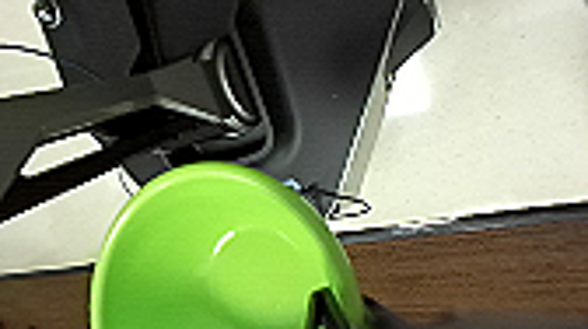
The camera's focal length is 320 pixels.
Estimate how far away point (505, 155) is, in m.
0.672
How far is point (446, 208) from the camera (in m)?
0.749
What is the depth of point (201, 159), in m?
0.567
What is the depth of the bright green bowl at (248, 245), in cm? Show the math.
Real size ≈ 12.9 cm
Opposite edges: (103, 245), (337, 245)
Size in the image = 337 - 103 = 234 px
Depth = focal length · real size / size in the image = 320 · 12.9 / 234 = 17.6 cm
